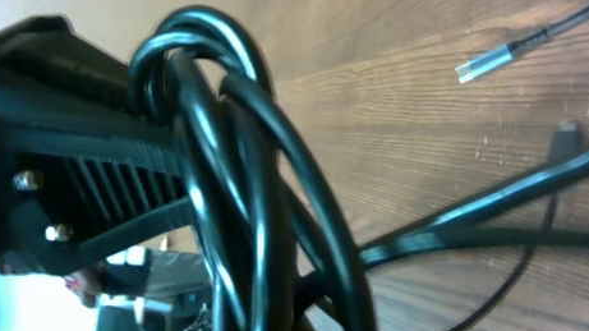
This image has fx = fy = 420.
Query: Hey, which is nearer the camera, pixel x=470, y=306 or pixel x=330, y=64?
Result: Pixel x=470, y=306, it seems.
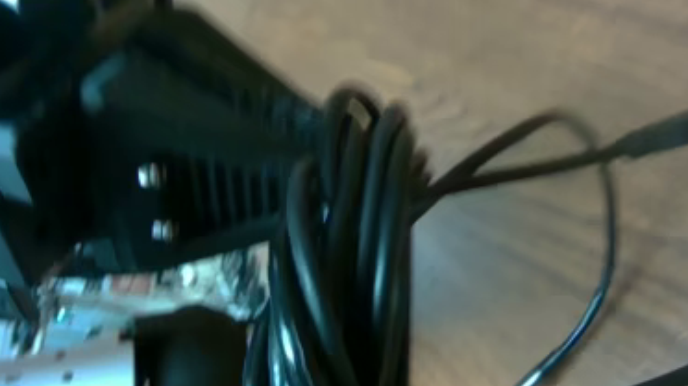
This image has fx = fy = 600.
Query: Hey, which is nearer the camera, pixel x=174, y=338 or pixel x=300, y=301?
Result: Pixel x=300, y=301, it seems.
